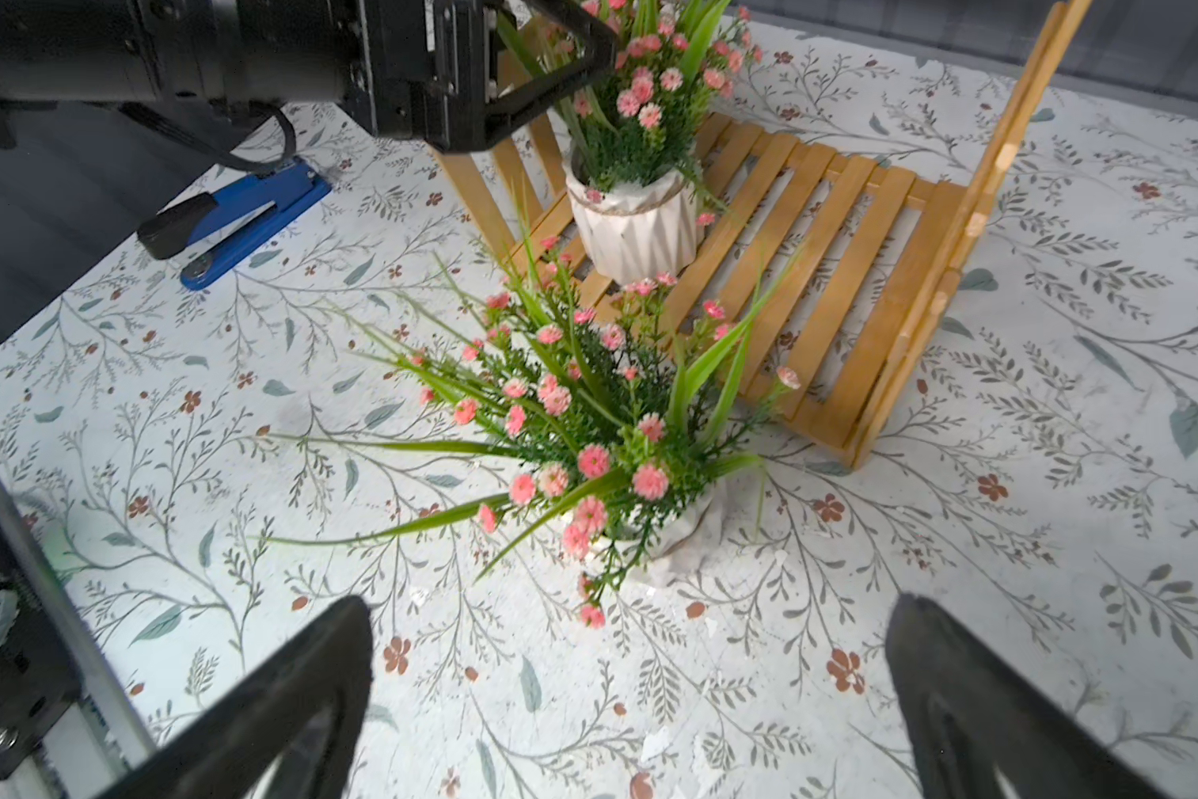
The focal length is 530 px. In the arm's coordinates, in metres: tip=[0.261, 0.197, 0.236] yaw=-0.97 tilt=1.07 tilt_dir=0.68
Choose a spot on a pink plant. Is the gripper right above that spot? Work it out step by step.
Pink plant: at (649, 481)
Going straight down, the gripper lands at: (713, 690)
Error right in the image ≈ -0.007 m
Error up in the image ≈ 0.043 m
Image right, in the arm's axes = (cos(yaw), sin(yaw)) = (cos(-0.97), sin(-0.97)) = (0.565, -0.825)
Image up, in the arm's axes = (-sin(yaw), cos(yaw)) = (0.825, 0.565)
Move = error right × image right + error up × image up = -0.007 × (0.565, -0.825) + 0.043 × (0.825, 0.565) = (0.032, 0.030) m
Target = tip + move = (0.261, 0.197) + (0.032, 0.030) = (0.293, 0.227) m
Length of the move = √(0.032² + 0.030²) = 0.044 m
Lined up (within 0.02 m)? 0.044 ≥ 0.02, so no
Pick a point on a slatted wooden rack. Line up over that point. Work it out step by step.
Slatted wooden rack: at (845, 418)
Going straight down, the gripper lands at: (713, 690)
Error right in the image ≈ 0.089 m
Error up in the image ≈ 0.128 m
Image right, in the arm's axes = (cos(yaw), sin(yaw)) = (cos(-0.97), sin(-0.97)) = (0.565, -0.825)
Image up, in the arm's axes = (-sin(yaw), cos(yaw)) = (0.825, 0.565)
Move = error right × image right + error up × image up = 0.089 × (0.565, -0.825) + 0.128 × (0.825, 0.565) = (0.156, -0.001) m
Target = tip + move = (0.261, 0.197) + (0.156, -0.001) = (0.417, 0.196) m
Length of the move = √(0.156² + (-0.001)²) = 0.156 m
Lined up to begin with (within 0.02 m)? 0.156 ≥ 0.02, so no
